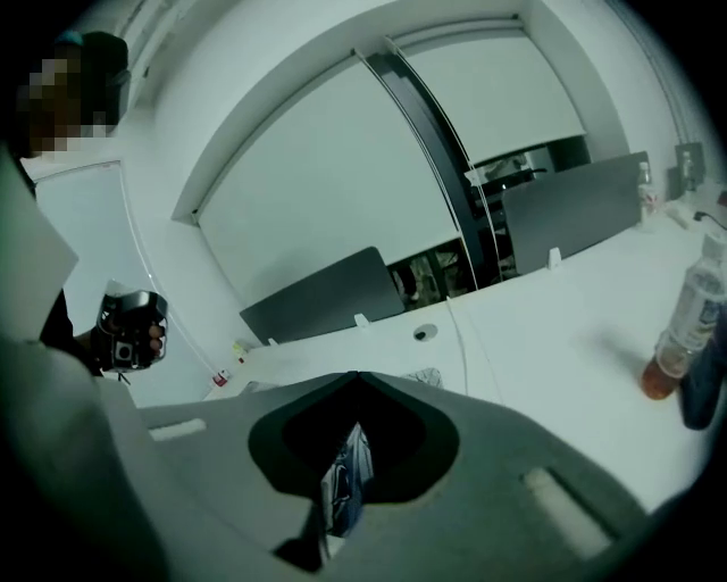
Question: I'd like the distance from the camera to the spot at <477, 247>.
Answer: 56.3 cm

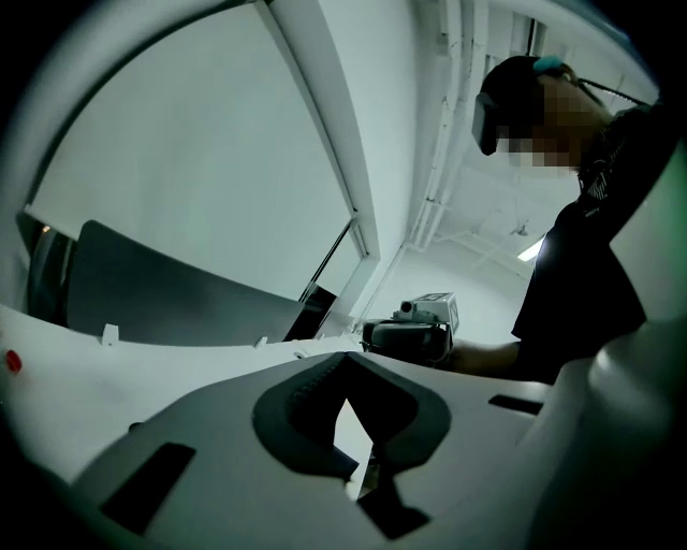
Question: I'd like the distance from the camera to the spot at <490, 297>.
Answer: 230.8 cm

